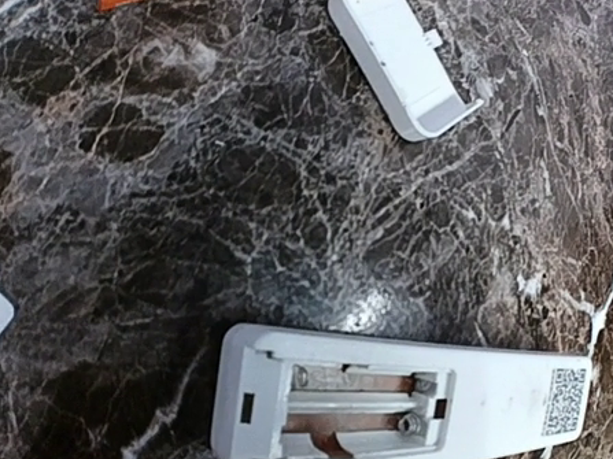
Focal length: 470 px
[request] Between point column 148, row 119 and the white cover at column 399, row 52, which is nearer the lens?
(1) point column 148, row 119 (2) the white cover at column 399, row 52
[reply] 1
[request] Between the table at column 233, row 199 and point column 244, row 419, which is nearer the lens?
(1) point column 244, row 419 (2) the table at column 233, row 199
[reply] 1
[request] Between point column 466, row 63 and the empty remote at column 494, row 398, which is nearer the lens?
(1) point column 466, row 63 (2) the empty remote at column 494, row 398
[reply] 2
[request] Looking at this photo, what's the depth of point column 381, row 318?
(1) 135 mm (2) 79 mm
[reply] 1
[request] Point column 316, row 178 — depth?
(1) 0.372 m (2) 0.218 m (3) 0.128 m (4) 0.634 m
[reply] 3
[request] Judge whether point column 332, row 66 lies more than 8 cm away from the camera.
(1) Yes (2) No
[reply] 1
